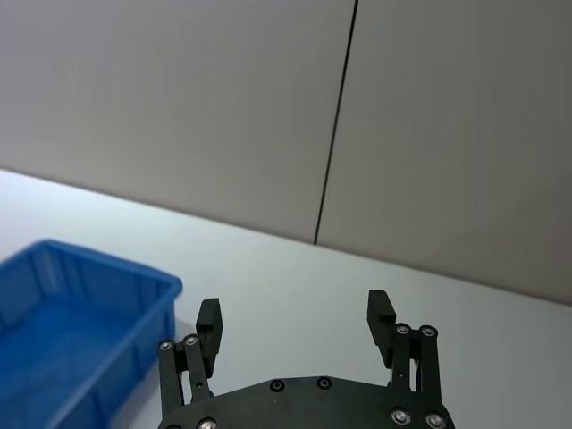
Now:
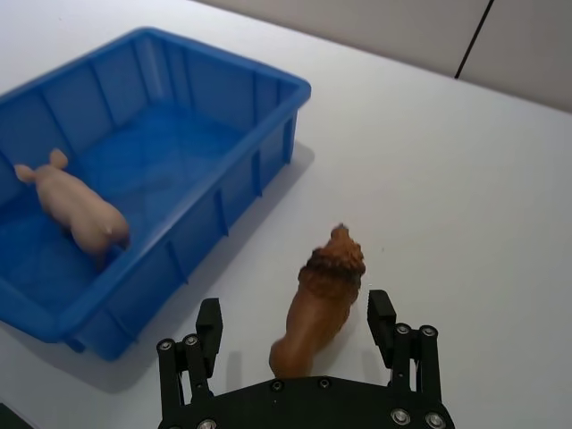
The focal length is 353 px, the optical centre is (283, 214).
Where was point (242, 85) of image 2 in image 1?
[128, 282]
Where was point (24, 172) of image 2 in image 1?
out of view
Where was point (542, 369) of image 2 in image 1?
out of view
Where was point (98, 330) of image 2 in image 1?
out of view
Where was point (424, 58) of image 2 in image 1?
[287, 231]
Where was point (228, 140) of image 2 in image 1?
[117, 327]
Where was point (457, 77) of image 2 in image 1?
[315, 243]
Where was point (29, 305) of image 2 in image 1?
out of view
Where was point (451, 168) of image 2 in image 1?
[308, 326]
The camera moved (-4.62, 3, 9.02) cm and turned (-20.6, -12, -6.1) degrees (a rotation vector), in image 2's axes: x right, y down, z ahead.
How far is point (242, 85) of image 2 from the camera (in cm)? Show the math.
In image 1: (128, 282)
Lens distortion: small
Corrected for the turn = (128, 282) rotated by (20.6, 12, 6.1) degrees = (211, 141)
Parallax in y = 141 − 85 = 56 px
Pixels from centre = 141 − 214 = -73 px
Depth = (focal length × move down − pixels from centre × move ahead) / parallax = (353 × 3 − (-73) × 9.02) / 56 = (1059 − (-658.46)) / 56 = 1717.46 / 56 = 30.7 cm
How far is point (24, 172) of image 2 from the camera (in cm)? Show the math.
In image 1: out of view, so can't triangulate
Estimated depth ≈ 21.7 cm
